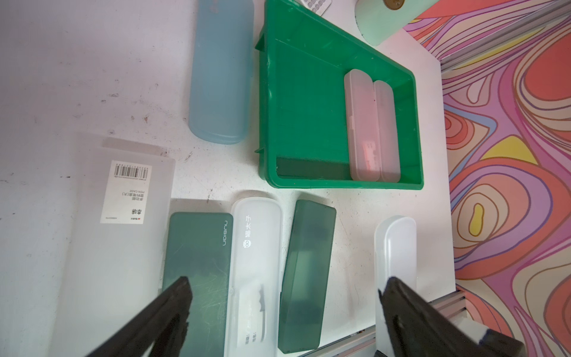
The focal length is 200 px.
| the pink translucent pencil case located at (369,98) offset left or right (inches; use signs: + is right) | 6.9 |
| fingertips to the pink translucent pencil case located at (369,98) along approach axis (inches) | 14.8 |
